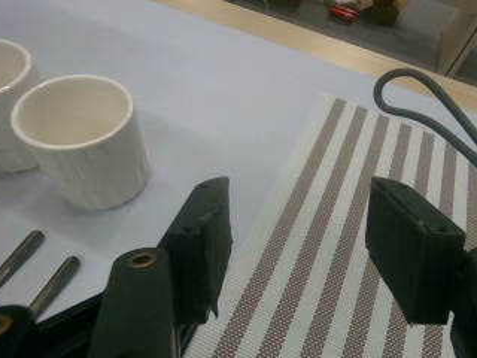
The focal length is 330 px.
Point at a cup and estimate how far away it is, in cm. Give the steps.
Pixel: (73, 115)
Endpoints: (49, 81), (132, 198)
Apparent size = √((132 - 49)² + (198 - 81)²) = 143 px
Real size ≈ 8.6 cm
Depth = focal length × real size / apparent size = 330 × 8.6 / 143 = 19.8 cm
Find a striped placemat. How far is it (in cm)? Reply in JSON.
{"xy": [307, 306], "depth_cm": 20.2}
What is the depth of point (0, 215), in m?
0.211
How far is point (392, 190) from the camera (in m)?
0.090
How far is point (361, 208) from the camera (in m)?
0.251
